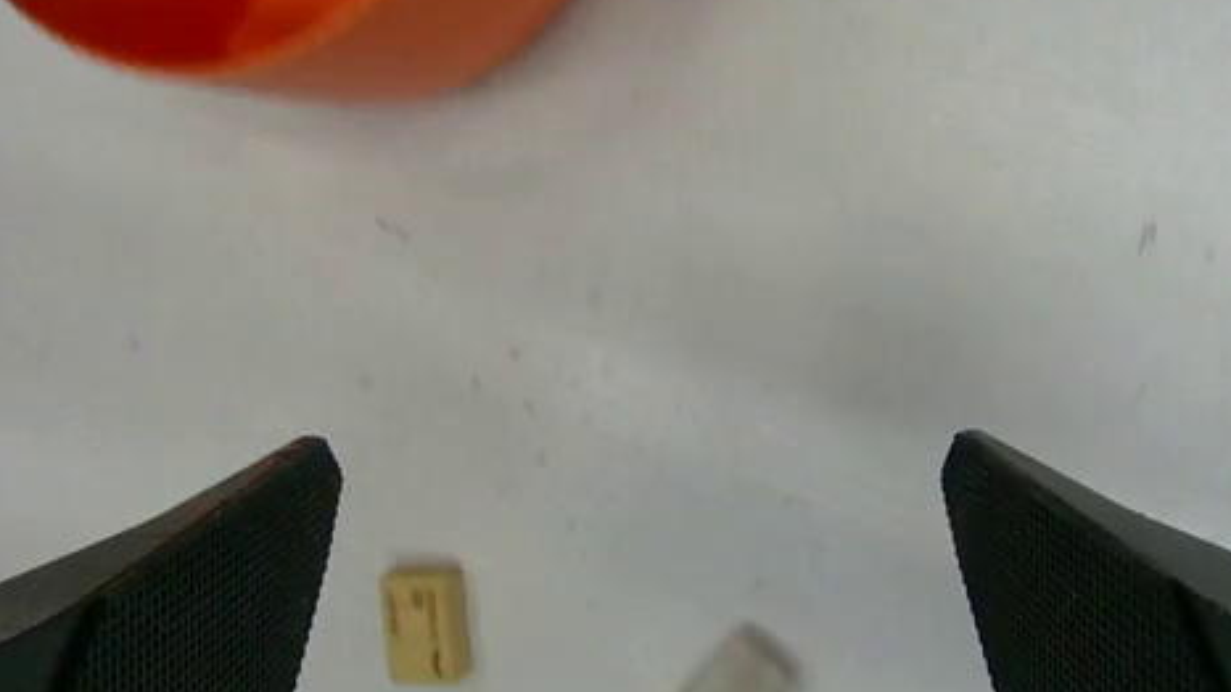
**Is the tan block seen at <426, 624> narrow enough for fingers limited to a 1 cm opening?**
no

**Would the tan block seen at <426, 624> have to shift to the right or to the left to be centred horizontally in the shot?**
right

